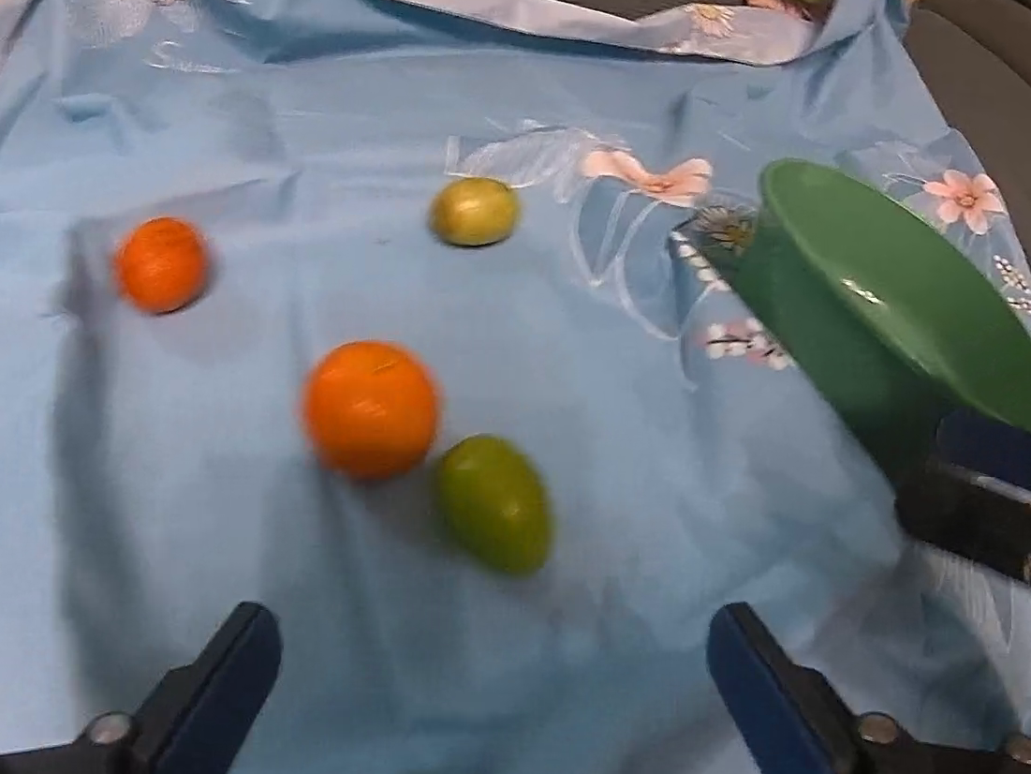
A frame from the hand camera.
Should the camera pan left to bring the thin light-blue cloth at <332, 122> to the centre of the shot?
yes
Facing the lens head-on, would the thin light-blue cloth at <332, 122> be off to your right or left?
right
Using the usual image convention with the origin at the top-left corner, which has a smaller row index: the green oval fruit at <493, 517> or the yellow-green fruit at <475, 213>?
the yellow-green fruit
